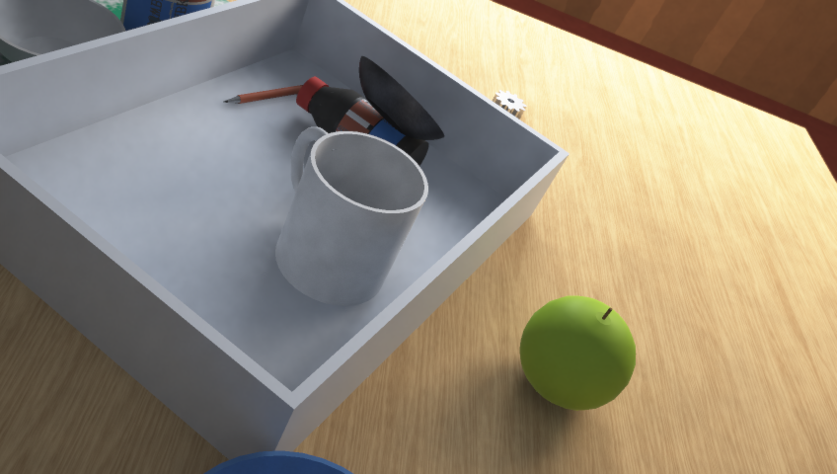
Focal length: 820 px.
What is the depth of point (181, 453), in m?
0.463
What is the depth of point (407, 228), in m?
0.562
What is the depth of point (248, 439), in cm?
45.2
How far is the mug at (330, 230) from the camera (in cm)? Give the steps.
Physical span ≈ 12.4 cm
Edge pixels: (300, 291), (377, 137)
Span in pixels = √((377 - 300)² + (291 - 137)²) = 172 px
Depth = focal length × physical span / span in pixels = 820 × 12.4 / 172 = 59.1 cm
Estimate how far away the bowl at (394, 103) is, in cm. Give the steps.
Physical span ≈ 7.9 cm
Edge pixels: (359, 68), (430, 139)
Span in pixels = √((430 - 359)² + (139 - 68)²) = 100 px
Depth = focal length × physical span / span in pixels = 820 × 7.9 / 100 = 64.8 cm
